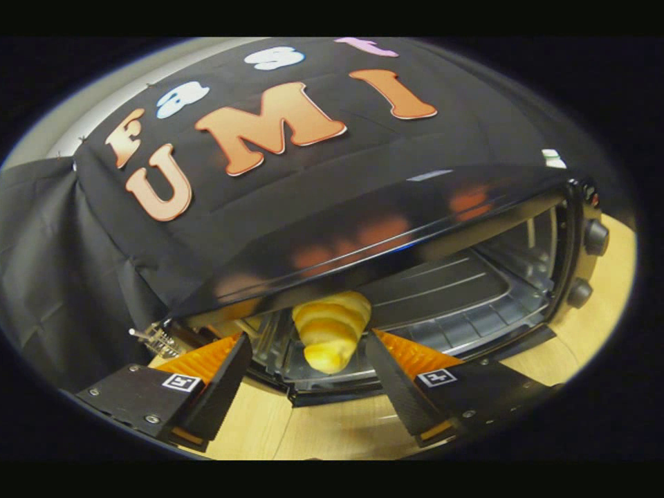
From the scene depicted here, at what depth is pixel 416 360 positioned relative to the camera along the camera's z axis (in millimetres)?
98

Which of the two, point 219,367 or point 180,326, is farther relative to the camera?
point 180,326

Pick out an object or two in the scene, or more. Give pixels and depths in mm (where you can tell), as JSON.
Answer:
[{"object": "golden croissant", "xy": [332, 325], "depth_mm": 165}, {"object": "black toaster oven", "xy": [384, 207]}, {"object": "wire rack", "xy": [446, 290]}, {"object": "light wooden table", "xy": [342, 432]}]

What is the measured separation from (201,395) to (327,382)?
0.533 feet

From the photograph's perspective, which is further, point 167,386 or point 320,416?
point 320,416

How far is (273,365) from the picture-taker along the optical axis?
6.96 inches

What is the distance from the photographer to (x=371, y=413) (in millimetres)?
156

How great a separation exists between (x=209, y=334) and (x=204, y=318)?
2.2cm

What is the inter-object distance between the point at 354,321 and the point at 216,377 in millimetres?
124

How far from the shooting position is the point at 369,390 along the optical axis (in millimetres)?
178

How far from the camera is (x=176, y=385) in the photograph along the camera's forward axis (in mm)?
54

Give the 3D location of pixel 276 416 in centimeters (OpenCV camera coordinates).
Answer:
(-5.8, 22.9, 18.4)

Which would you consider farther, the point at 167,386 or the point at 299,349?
the point at 299,349

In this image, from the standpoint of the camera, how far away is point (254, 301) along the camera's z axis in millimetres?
115

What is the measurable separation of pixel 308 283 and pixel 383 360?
0.224ft

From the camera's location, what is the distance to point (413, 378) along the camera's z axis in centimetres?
8.0

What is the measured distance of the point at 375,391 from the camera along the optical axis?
17.6 centimetres
